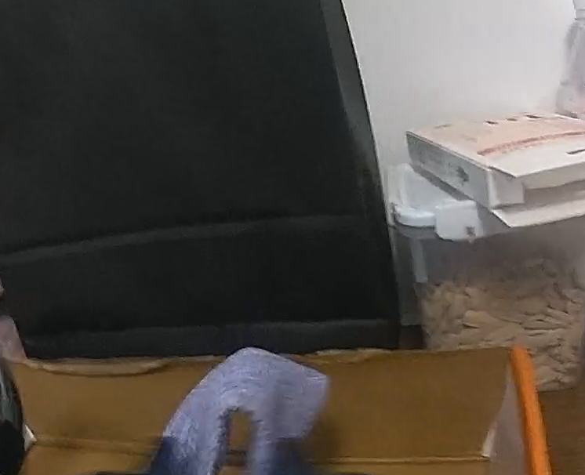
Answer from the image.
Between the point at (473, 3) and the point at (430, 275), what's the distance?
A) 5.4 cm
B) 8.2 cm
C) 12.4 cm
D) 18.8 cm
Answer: D
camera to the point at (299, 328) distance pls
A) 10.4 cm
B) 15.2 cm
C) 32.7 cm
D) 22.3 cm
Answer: C
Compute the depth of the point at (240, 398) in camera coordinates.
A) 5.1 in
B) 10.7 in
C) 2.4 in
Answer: A
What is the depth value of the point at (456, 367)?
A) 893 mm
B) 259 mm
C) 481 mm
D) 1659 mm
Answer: B
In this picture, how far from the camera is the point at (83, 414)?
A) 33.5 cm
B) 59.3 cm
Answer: A
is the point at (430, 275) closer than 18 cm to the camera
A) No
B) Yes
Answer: A
